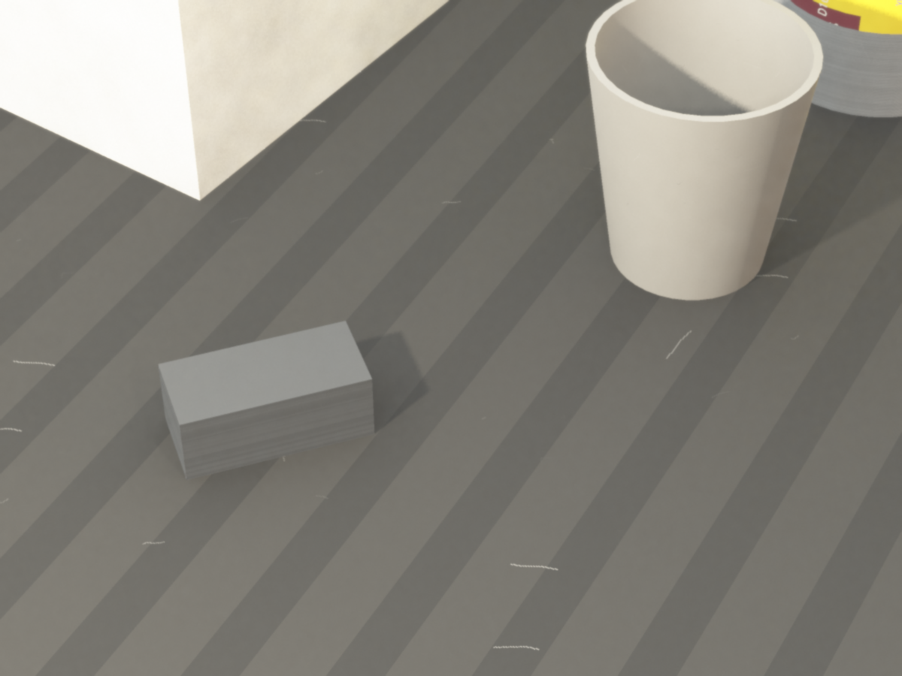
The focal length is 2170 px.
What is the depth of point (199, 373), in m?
0.72
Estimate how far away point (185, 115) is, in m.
0.80
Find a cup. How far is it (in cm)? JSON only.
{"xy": [693, 167], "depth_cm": 73.3}
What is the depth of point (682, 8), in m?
0.78
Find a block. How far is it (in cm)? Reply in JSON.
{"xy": [267, 399], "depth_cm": 71.2}
